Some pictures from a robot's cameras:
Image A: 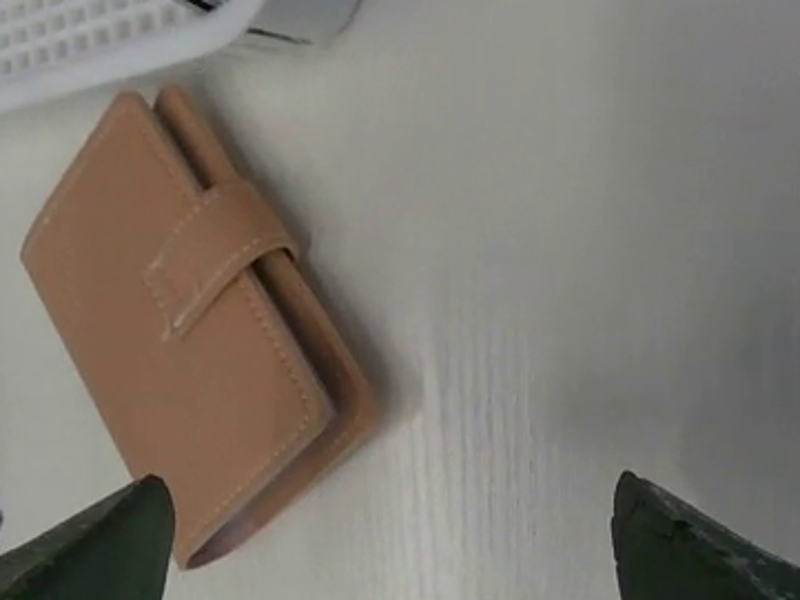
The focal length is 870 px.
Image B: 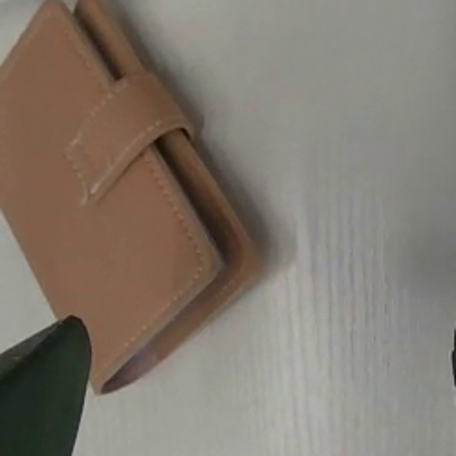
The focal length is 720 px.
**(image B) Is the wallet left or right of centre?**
left

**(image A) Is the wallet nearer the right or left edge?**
left

